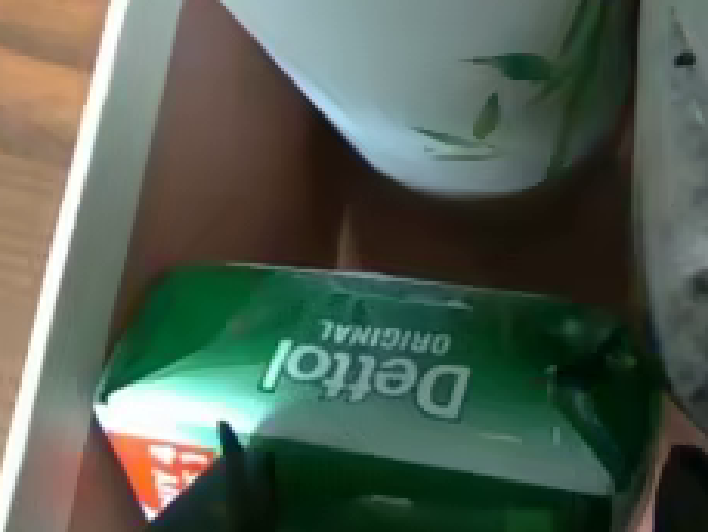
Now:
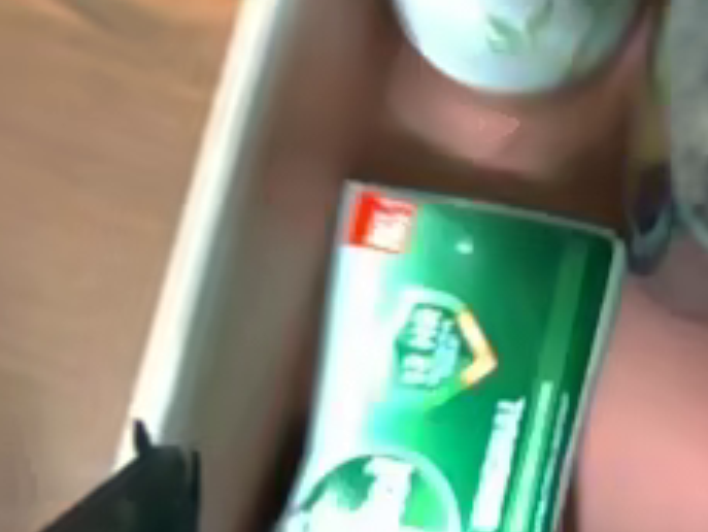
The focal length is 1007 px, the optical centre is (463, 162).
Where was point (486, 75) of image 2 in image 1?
[448, 179]
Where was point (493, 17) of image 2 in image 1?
[422, 127]
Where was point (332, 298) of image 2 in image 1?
hidden
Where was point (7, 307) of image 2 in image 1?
out of view
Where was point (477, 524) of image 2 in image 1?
out of view
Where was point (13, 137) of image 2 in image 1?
out of view
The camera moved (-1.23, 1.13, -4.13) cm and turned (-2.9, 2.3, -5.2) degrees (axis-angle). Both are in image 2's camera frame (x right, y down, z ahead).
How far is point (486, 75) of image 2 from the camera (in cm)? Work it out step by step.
Same point in image 1: (448, 179)
Lens distortion: small
With the camera's turn undone = (448, 179) rotated by (2.9, -2.3, 5.2) degrees = (408, 125)
Disparity in x = 408 - 486 = -78 px
Pixels from centre = 408 - 463 = -55 px
Depth = (focal length * move right - pixels from centre * move ahead) / disparity = (1007 * (-1.23) - (-55) * (-4.13)) / (-78) = (-1238.61 - 227.15) / (-78) = -1465.76 / (-78) = 18.8 cm
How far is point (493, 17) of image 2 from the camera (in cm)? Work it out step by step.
Same point in image 1: (422, 127)
Lens distortion: small
With the camera's turn undone = (422, 127) rotated by (2.9, -2.3, 5.2) degrees = (387, 70)
Disparity in x = 387 - 493 = -106 px
Pixels from centre = 387 - 463 = -76 px
Depth = (focal length * move right - pixels from centre * move ahead) / disparity = (1007 * (-1.23) - (-76) * (-4.13)) / (-106) = (-1238.61 - 313.88) / (-106) = -1552.49 / (-106) = 14.6 cm
